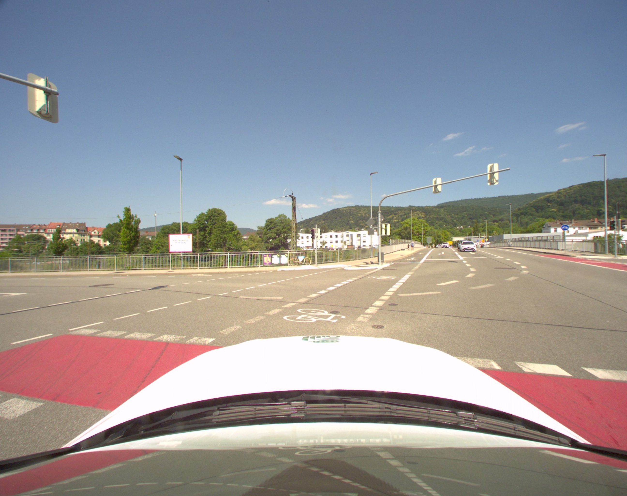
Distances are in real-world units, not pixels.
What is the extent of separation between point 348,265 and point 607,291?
14.1 metres

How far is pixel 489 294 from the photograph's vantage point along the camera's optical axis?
6.85 m

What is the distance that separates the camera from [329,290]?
27.3 feet

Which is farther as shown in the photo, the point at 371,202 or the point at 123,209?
the point at 371,202

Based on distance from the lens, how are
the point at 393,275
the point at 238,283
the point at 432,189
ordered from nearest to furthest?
the point at 238,283 < the point at 393,275 < the point at 432,189

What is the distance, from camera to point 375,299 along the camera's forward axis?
6742 mm

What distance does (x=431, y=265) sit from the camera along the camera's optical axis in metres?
16.5

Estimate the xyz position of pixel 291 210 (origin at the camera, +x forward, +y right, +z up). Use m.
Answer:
(29.15, -3.24, 4.47)

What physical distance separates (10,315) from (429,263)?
21235 mm

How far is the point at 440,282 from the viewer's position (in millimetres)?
9061

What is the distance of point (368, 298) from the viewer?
668cm

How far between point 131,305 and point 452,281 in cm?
1109

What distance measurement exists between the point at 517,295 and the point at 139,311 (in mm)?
10164

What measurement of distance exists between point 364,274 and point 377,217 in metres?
7.26

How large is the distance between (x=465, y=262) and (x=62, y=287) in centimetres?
2453

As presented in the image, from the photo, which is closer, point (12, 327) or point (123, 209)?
point (12, 327)

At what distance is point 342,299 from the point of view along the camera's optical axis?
6.79 metres

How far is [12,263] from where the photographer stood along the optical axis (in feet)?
67.2

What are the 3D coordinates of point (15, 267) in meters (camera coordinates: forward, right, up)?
(22.87, -29.52, -2.06)

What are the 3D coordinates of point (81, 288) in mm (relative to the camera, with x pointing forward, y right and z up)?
(10666, -10741, -1855)

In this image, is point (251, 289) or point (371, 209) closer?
point (251, 289)

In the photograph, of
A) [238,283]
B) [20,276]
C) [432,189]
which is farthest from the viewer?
[20,276]

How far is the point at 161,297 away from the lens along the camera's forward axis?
7.77 metres
